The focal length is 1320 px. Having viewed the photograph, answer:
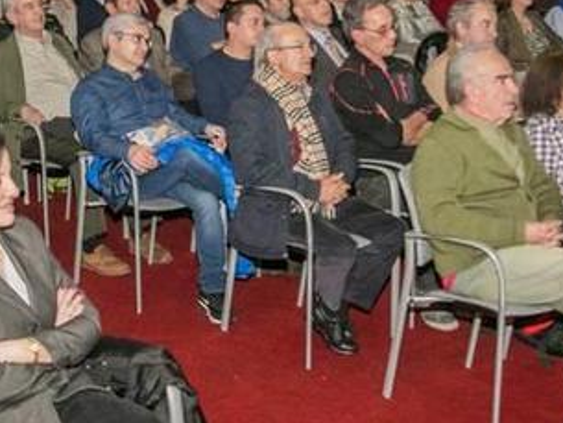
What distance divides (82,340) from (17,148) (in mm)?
2969

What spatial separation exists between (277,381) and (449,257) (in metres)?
0.88

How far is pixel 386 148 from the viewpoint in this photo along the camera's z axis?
18.6ft

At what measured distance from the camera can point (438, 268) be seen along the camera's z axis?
4412 millimetres

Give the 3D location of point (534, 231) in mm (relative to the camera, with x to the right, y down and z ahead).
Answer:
(808, 64, 4300)

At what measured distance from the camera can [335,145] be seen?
5266 mm

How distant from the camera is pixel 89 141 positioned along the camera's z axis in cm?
547

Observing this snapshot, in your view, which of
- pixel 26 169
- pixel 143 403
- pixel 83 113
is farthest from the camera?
pixel 26 169

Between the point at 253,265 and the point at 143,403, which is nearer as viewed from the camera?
the point at 143,403

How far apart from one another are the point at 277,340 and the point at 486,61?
148cm

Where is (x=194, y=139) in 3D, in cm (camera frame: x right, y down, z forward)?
(-36, -30, 548)

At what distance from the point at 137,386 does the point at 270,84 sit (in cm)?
207

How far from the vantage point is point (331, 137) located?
17.2ft

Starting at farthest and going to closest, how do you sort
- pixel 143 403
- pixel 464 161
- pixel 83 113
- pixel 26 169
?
1. pixel 26 169
2. pixel 83 113
3. pixel 464 161
4. pixel 143 403

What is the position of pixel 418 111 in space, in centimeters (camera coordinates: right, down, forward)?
(61, -44, 593)

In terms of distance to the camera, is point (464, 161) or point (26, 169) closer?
point (464, 161)

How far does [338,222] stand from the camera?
5103mm

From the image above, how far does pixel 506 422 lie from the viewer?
453 cm

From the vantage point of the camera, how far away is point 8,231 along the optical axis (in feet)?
10.9

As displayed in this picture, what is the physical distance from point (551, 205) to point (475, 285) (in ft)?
1.50

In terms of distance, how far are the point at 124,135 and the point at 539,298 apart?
1.98m

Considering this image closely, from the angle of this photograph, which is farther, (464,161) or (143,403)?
(464,161)

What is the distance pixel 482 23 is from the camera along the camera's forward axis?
600 cm
